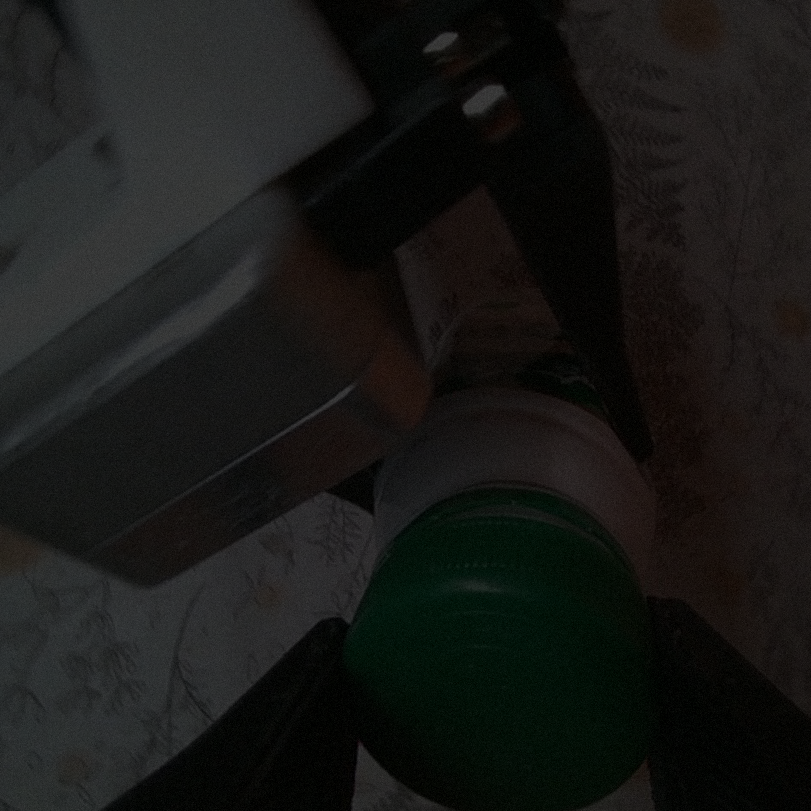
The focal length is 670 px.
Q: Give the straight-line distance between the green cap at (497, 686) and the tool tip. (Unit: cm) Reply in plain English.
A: Distance from the fingertips to the green cap at (497, 686): 1.7 cm.
